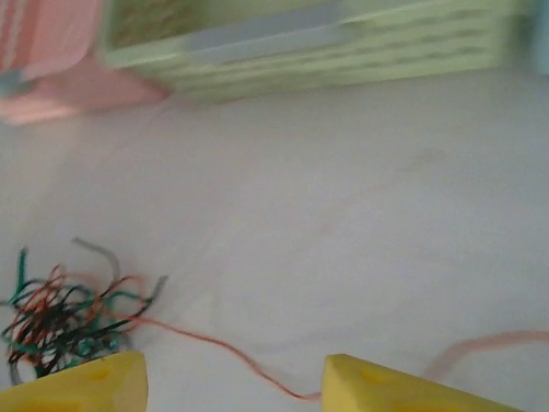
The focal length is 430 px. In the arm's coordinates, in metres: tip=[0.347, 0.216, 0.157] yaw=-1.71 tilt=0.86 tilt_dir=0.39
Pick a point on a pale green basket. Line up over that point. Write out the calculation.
Pale green basket: pixel (399, 21)
Where the gripper would land: (378, 348)
Error right in the image ~ 0.033 m
Error up in the image ~ 0.127 m
Image right, in the arm's axes = (cos(yaw), sin(yaw)) = (cos(-1.71), sin(-1.71)) = (-0.139, -0.990)
Image up, in the arm's axes = (-sin(yaw), cos(yaw)) = (0.990, -0.139)
Move = error right * image right + error up * image up = 0.033 * (-0.139, -0.990) + 0.127 * (0.990, -0.139) = (0.121, -0.050) m
Target = tip + move = (0.347, 0.216) + (0.121, -0.050) = (0.468, 0.166) m
Distance to move = sqrt(0.121**2 + (-0.050)**2) = 0.131 m
Lined up before the move (within 0.02 m)? 0.131 >= 0.02, so no
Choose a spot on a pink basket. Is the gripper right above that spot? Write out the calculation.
Pink basket: pixel (13, 59)
Where the gripper would land: (378, 348)
Error right in the image ~ -0.319 m
Error up in the image ~ 0.260 m
Image right, in the arm's axes = (cos(yaw), sin(yaw)) = (cos(-1.71), sin(-1.71)) = (-0.139, -0.990)
Image up, in the arm's axes = (-sin(yaw), cos(yaw)) = (0.990, -0.139)
Move = error right * image right + error up * image up = -0.319 * (-0.139, -0.990) + 0.260 * (0.990, -0.139) = (0.302, 0.280) m
Target = tip + move = (0.347, 0.216) + (0.302, 0.280) = (0.649, 0.496) m
Distance to move = sqrt(0.302**2 + 0.280**2) = 0.412 m
Lined up (within 0.02 m)? 0.412 >= 0.02, so no
